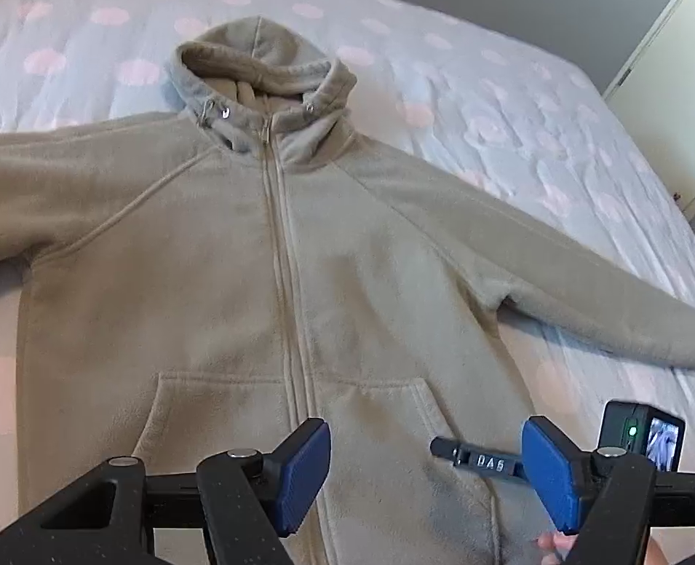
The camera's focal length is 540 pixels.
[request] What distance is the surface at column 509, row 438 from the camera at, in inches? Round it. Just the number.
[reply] 19
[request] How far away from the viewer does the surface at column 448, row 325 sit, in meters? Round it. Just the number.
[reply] 0.55
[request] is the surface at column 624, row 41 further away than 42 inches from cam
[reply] Yes.
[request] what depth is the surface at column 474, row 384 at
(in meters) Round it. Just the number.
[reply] 0.52
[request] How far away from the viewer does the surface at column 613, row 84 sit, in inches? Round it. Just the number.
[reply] 90
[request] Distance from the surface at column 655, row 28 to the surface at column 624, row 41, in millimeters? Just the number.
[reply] 167
